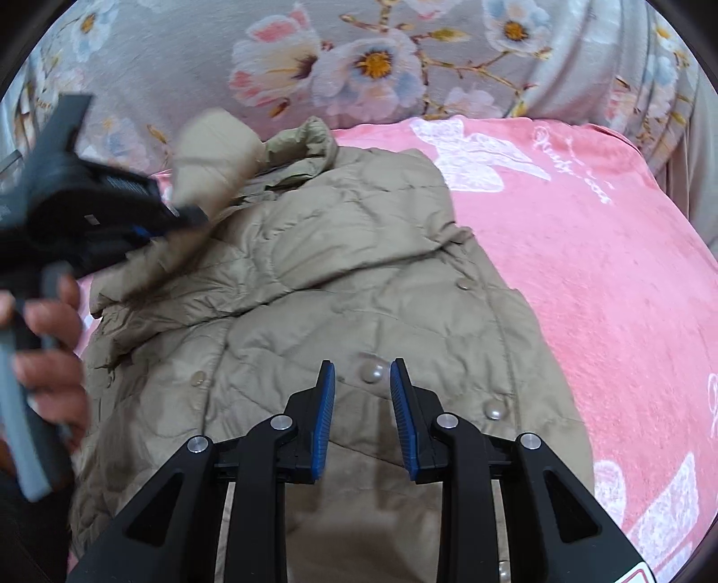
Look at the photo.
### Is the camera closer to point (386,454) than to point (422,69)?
Yes

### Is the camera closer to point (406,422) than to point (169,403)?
Yes

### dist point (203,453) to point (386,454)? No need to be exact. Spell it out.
Nine centimetres

